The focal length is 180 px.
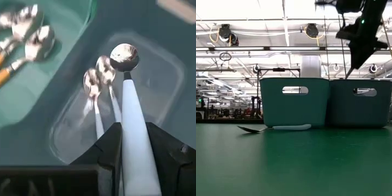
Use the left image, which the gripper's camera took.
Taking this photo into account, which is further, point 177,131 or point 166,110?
point 166,110

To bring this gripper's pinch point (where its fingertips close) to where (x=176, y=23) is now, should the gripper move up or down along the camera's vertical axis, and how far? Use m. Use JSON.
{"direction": "up", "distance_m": 0.117}

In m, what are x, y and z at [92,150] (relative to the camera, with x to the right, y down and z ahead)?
(-0.002, 0.021, 0.070)

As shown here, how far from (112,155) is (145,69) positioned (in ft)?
0.80

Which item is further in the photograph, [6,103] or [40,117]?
[6,103]

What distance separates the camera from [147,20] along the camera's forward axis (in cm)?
24.2

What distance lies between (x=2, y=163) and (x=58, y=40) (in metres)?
0.21

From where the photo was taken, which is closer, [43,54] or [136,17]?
[136,17]

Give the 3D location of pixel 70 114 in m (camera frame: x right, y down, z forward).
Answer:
(-0.041, 0.025, 0.283)

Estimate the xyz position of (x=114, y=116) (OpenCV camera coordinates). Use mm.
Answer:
(26, 29, 274)

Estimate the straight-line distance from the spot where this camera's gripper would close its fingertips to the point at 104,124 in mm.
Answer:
168

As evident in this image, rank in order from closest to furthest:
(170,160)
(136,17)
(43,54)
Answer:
(170,160), (136,17), (43,54)

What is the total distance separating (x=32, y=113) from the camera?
21.7 centimetres

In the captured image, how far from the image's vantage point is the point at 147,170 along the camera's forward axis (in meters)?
0.07

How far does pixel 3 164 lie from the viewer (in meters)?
0.18

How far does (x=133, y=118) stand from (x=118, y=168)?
32mm

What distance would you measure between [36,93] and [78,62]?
0.300 ft

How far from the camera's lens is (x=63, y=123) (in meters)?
0.28

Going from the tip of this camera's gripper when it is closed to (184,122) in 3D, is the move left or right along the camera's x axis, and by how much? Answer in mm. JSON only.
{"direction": "right", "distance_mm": 96}

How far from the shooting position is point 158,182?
7.0 centimetres

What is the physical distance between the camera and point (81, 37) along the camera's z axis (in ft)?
0.73

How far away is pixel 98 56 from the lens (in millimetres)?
284

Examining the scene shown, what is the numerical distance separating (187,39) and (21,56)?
0.26 meters

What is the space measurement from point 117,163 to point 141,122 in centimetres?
3.3

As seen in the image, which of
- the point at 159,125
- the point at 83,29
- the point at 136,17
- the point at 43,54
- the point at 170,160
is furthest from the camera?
the point at 43,54

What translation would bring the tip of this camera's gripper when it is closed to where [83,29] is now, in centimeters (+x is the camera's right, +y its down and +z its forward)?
(-3.9, -10.4, 11.2)

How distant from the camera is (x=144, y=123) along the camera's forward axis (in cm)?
9.7
